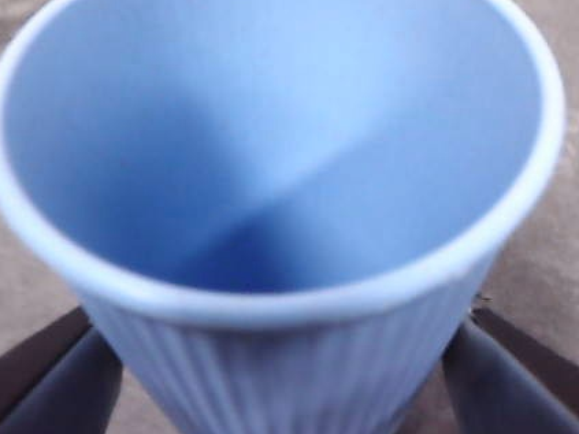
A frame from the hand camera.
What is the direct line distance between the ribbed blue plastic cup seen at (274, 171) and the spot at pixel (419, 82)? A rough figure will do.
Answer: 43 mm
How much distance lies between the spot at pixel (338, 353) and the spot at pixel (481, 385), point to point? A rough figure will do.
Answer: 57 mm
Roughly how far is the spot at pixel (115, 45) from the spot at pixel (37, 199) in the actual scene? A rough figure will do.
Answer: 35 mm
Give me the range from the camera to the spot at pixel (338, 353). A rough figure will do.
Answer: 68 mm
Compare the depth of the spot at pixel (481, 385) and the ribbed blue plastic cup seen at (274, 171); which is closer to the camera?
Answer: the spot at pixel (481, 385)
